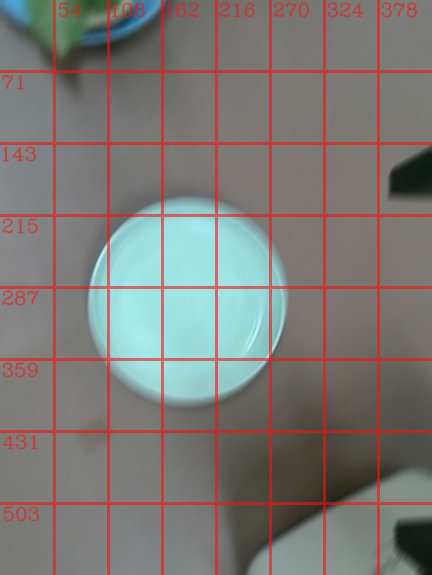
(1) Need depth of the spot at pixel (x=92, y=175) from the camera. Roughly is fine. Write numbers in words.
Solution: fifty-five centimetres
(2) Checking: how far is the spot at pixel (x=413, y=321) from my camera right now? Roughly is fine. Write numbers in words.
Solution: sixty-three centimetres
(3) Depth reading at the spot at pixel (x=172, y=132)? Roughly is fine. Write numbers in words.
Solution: fifty-seven centimetres
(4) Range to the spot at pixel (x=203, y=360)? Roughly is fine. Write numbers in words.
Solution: fifty-five centimetres
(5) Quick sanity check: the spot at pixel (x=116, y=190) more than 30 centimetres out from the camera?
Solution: yep
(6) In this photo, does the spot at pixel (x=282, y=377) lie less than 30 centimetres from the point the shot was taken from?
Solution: nope
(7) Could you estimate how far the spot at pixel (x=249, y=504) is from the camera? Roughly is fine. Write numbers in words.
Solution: fifty-seven centimetres
